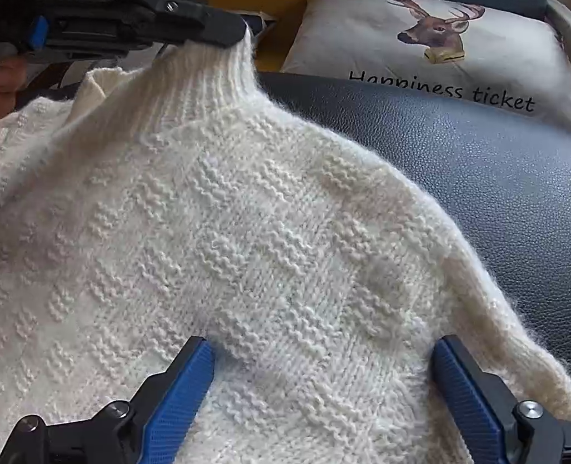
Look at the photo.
- What depth would a depth sensor at the camera report for the spot at (154,438)?
A) 0.034 metres
B) 0.069 metres
- B
- Give me the range from the camera to the spot at (34,310).
A) 0.074 metres
B) 0.136 metres
- B
- The spot at (261,13) — depth?
A) 0.656 metres
B) 0.335 metres
C) 0.171 metres
- A
- quick check: the spot at (509,159) or the spot at (329,308) closer to cam?
A) the spot at (509,159)
B) the spot at (329,308)
- B
- For this image, is the spot at (191,18) less than 0.05 metres away from the camera?
A) No
B) Yes
- A
